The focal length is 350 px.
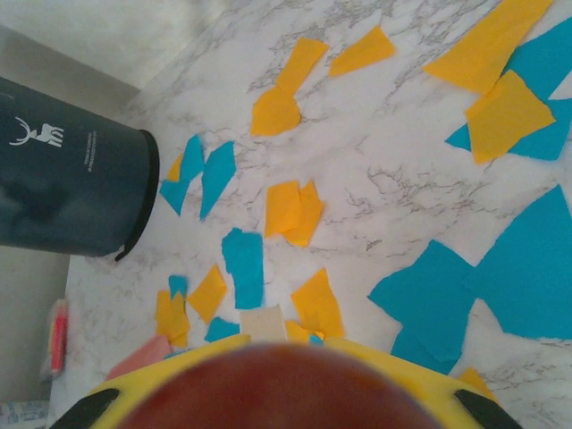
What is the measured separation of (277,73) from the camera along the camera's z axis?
39.9cm

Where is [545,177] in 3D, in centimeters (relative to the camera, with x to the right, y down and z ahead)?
(15.6, -2.4, 20.9)

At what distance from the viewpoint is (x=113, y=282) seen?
0.569 metres

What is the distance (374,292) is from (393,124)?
0.136 metres

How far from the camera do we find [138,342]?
48.0 centimetres

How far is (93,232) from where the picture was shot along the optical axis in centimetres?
50.0

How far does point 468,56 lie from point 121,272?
54.0 cm

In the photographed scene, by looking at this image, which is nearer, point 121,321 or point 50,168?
point 50,168

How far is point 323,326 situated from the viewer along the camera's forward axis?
11.43 inches

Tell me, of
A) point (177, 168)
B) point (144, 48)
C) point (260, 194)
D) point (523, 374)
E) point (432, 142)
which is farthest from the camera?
point (144, 48)

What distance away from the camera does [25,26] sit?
511mm

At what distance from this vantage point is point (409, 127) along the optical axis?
0.276 metres

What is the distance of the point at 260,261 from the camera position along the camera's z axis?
355 mm

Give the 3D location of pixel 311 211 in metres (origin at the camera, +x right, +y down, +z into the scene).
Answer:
(0.024, -0.006, 0.324)

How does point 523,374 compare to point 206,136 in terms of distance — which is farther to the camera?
point 206,136

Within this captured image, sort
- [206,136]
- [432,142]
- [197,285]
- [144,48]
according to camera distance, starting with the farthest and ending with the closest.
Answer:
[144,48] > [206,136] > [197,285] > [432,142]

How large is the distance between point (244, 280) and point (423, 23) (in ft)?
0.932

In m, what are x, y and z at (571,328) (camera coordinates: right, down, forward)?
(0.154, 0.060, 0.187)

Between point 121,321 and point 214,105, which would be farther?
point 121,321

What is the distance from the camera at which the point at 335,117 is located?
329 millimetres

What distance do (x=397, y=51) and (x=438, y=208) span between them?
0.146 meters

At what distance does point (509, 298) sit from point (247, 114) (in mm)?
328

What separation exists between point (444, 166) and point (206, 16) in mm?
442
